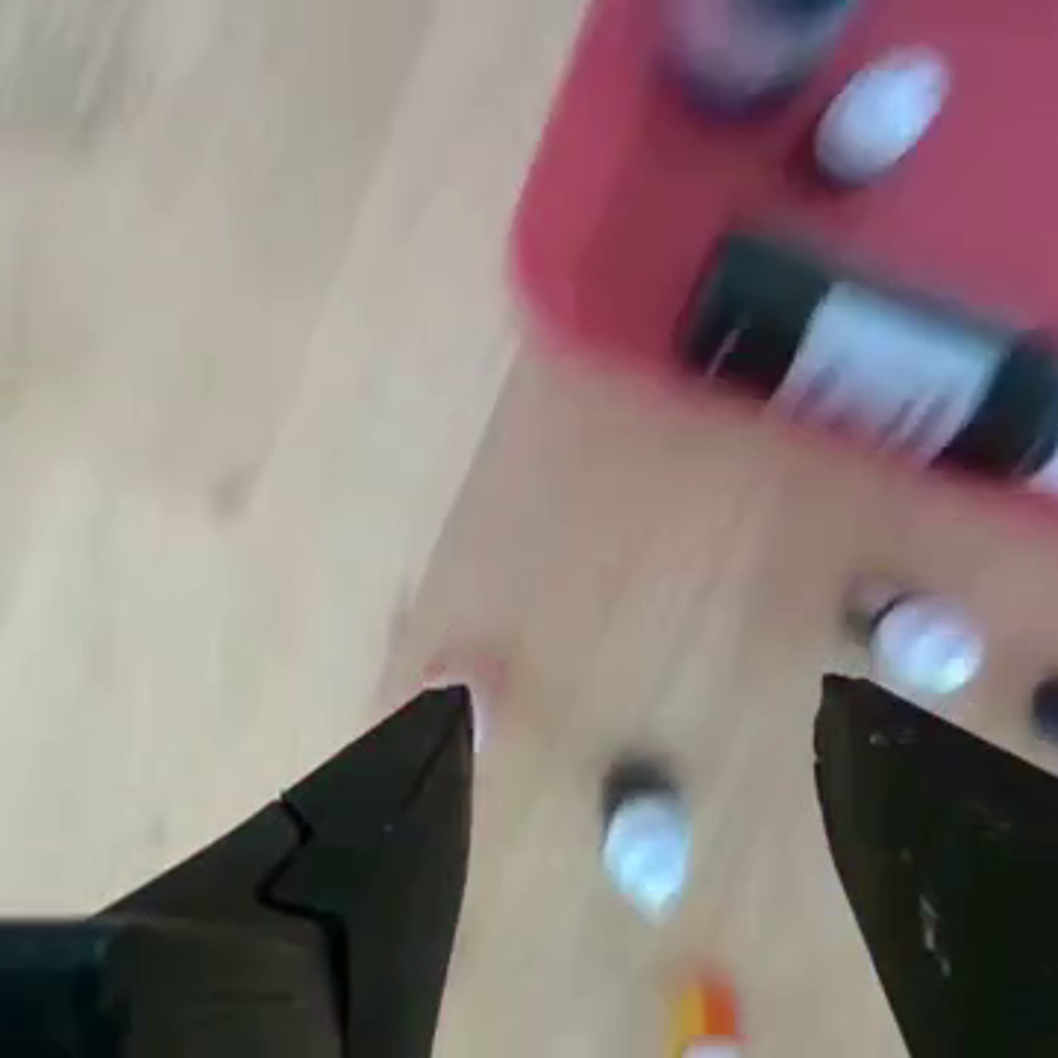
<question>How long do you think the white cap near x=883, y=113 is, in m? Format: JSON</question>
<answer>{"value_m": 0.037}</answer>
<question>Let's figure out how wide the white cap near x=883, y=113 is. (in m) Format: JSON</question>
<answer>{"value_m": 0.018}</answer>
<question>Tell me the distance from the viewpoint to the white cap near x=883, y=113. (in m) Format: JSON</question>
<answer>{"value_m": 0.196}</answer>
